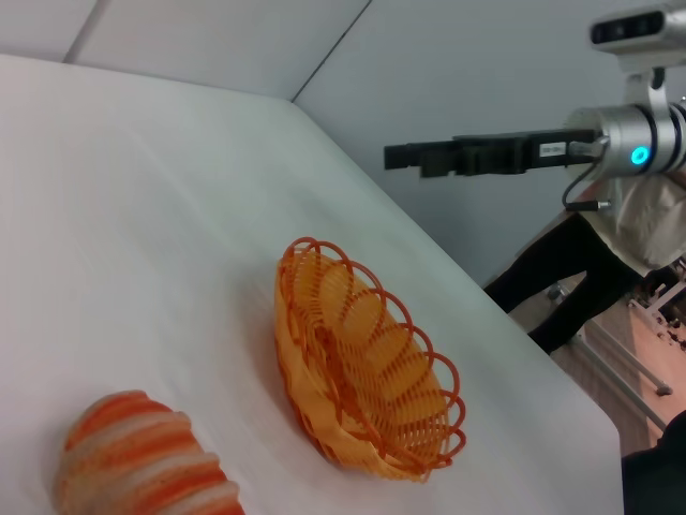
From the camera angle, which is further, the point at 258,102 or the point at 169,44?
the point at 258,102

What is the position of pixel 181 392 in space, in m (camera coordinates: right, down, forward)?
(-0.077, 0.066, 0.327)

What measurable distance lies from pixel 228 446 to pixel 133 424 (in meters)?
0.088

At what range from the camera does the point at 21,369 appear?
10.83 inches

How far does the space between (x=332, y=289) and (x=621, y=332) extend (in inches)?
158.71

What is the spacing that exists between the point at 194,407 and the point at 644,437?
11.013ft

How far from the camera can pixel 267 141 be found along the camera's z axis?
68.3cm

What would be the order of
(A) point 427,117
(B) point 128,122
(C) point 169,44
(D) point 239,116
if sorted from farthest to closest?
(A) point 427,117 > (D) point 239,116 > (C) point 169,44 > (B) point 128,122

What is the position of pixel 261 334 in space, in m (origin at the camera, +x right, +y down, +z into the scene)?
(-0.047, 0.047, 0.413)

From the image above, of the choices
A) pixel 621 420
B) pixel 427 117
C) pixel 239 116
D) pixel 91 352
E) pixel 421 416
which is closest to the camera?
pixel 91 352

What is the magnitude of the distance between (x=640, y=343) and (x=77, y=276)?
172.52 inches

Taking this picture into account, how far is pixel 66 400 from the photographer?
0.279 m

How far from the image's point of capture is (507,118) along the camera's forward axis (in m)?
0.775

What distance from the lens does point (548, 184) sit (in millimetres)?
779

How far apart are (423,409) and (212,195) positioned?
0.762 ft

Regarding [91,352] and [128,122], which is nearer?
[91,352]

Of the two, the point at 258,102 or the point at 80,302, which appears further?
the point at 258,102

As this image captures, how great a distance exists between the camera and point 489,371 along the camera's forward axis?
2.057 ft

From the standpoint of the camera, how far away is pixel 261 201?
22.13 inches

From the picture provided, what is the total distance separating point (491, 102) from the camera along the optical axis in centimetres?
77.7

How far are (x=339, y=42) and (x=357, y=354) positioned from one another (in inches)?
20.35

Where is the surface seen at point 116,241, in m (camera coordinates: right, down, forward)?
(-0.128, -0.011, 0.382)

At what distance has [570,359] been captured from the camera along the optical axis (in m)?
3.303
